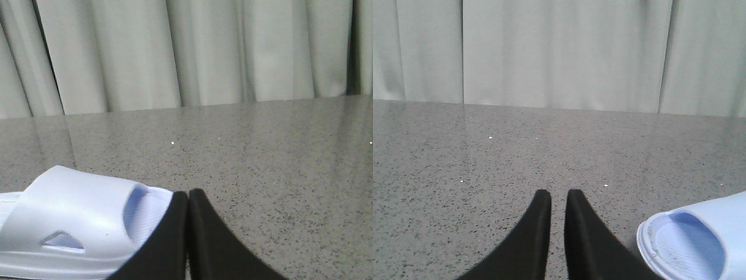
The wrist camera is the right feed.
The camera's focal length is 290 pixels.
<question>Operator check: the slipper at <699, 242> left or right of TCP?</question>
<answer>Right</answer>
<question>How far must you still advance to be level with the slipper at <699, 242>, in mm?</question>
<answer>85 mm</answer>
